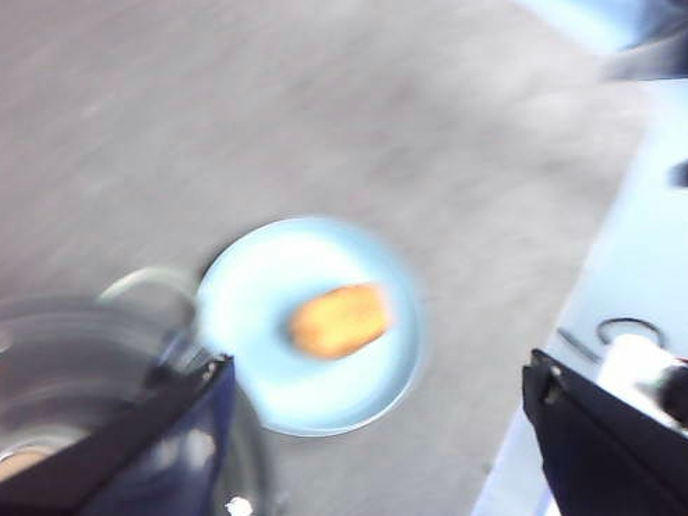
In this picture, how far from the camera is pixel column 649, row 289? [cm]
176.2 cm.
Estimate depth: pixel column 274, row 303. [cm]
57.0 cm.
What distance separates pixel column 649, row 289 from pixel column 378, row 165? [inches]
54.3 in.
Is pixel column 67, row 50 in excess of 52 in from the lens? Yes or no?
No.
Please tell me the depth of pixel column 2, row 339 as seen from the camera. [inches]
15.0 in.
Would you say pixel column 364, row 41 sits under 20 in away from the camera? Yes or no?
No.
